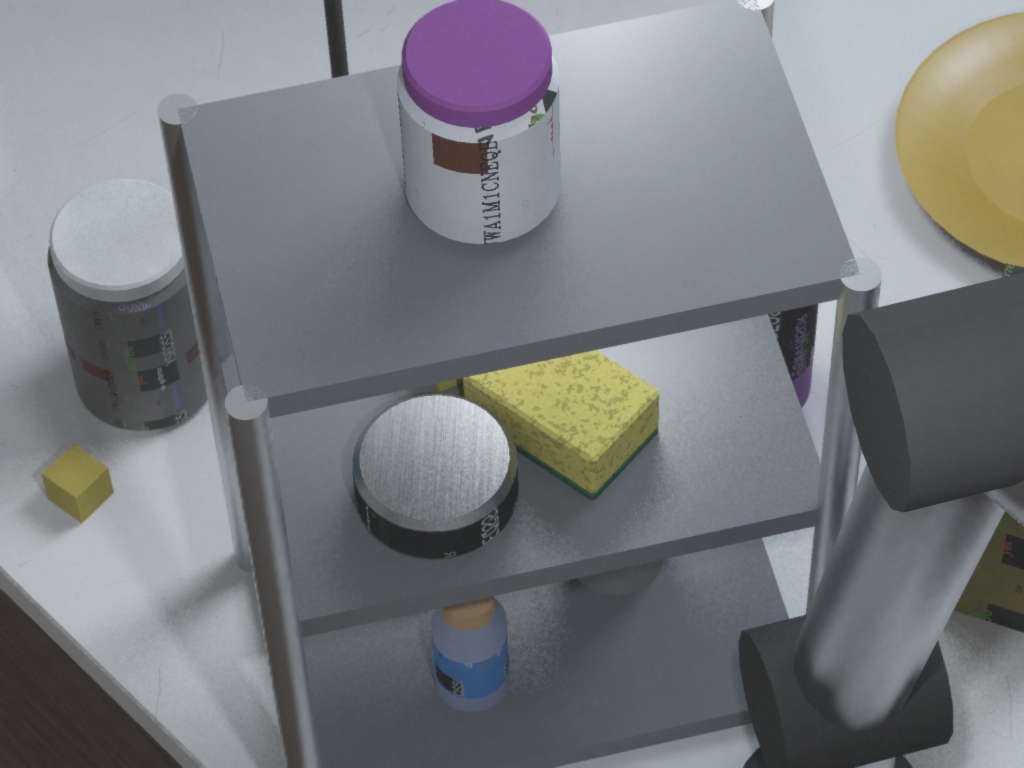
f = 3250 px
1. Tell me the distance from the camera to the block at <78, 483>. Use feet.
6.3 ft
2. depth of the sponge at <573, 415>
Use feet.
5.5 ft
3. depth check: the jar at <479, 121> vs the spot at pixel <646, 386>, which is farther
the spot at pixel <646, 386>
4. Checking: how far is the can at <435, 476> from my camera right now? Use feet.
5.5 ft
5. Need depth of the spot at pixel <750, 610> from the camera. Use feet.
6.2 ft
